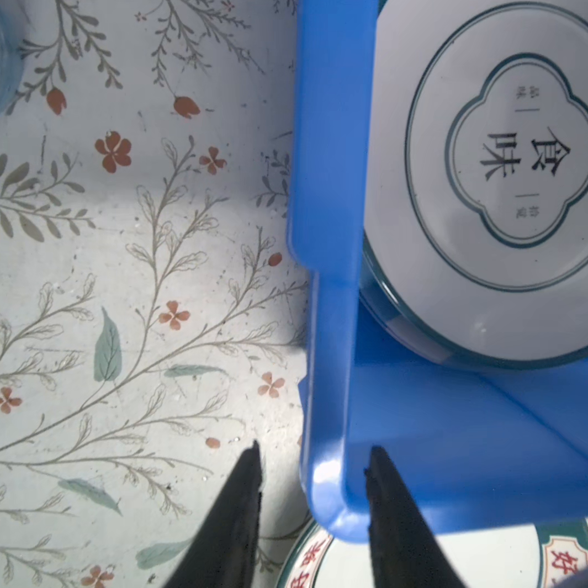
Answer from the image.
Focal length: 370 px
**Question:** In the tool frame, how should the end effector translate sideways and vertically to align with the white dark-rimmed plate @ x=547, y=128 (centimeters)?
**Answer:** 12.0 cm right; 5.8 cm up.

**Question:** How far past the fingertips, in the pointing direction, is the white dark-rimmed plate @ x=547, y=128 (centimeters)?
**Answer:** 12.8 cm.

